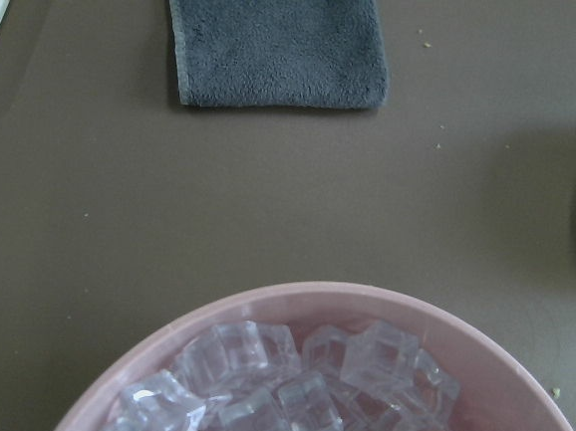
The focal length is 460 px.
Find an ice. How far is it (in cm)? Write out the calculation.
Pixel: (309, 408)
Endpoints: (288, 423), (333, 403)
Apparent size = √((333 - 288)² + (423 - 403)²) = 49 px
Actual size ≈ 2.0 cm
Depth = focal length · actual size / apparent size = 460 · 2.0 / 49 = 18.8 cm
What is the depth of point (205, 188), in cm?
25.9
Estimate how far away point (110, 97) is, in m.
0.261
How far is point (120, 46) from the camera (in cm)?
26.7
